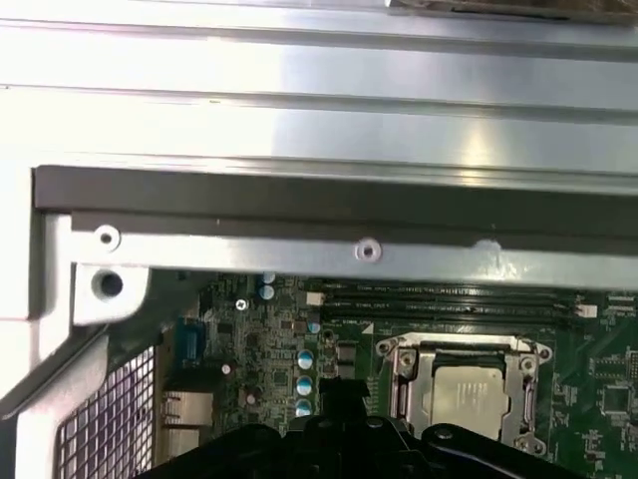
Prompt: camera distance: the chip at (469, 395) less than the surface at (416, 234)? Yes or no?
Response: No.

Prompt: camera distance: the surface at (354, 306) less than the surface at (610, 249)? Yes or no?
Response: No.

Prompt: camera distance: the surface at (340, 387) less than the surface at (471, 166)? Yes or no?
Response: Yes.

